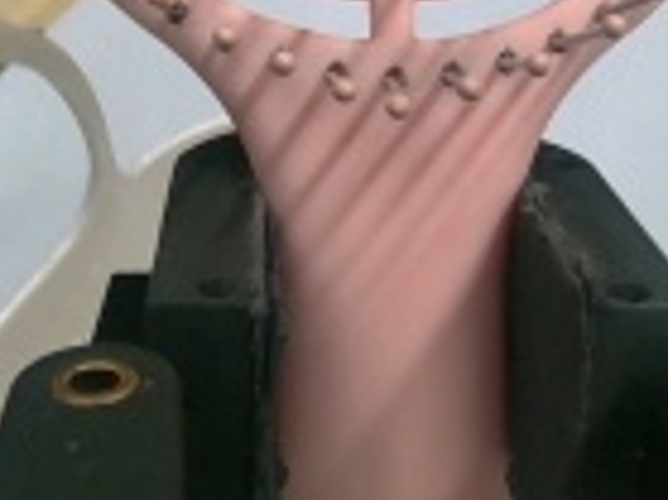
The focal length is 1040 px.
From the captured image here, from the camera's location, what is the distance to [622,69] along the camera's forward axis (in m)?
0.361

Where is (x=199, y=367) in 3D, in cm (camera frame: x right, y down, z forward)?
(-1.0, 0.8, 7.6)

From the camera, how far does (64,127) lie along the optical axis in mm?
330

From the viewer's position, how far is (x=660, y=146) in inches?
13.25

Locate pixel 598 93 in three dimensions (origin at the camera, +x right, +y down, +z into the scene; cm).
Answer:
(8.9, -5.3, 35.2)

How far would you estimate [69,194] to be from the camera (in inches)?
12.41

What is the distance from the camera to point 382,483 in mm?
90

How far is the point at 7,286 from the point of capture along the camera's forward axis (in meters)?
0.288

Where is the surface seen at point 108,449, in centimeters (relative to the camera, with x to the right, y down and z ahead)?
(-1.4, 1.2, 6.5)

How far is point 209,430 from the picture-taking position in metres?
0.077

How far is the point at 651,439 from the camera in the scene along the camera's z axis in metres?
0.077

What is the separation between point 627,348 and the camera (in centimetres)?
7.5
